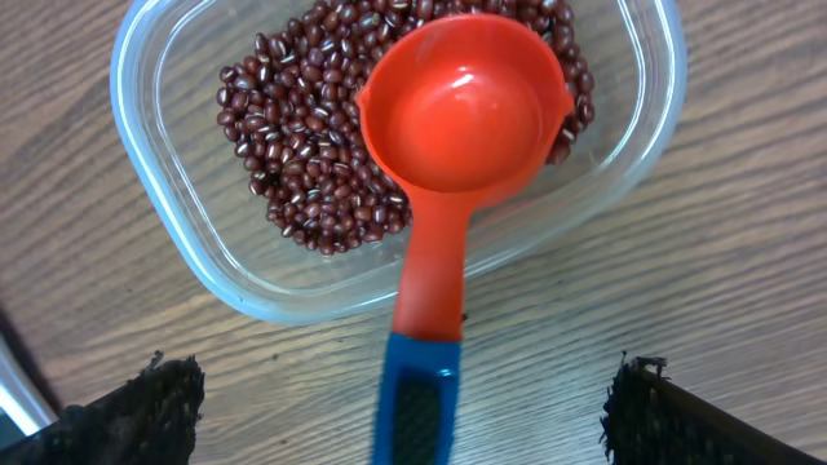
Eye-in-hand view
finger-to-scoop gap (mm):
99
